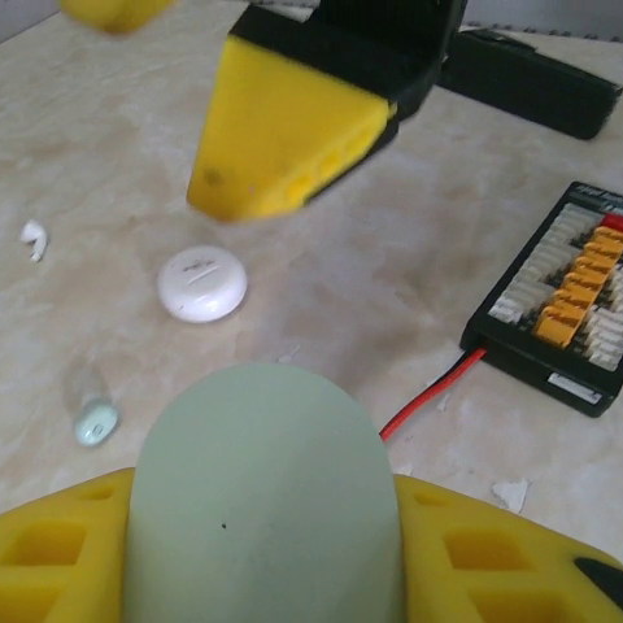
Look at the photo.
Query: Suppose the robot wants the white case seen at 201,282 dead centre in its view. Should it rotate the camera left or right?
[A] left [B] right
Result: [A]
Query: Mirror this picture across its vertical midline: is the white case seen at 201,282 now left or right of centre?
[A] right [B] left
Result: [A]
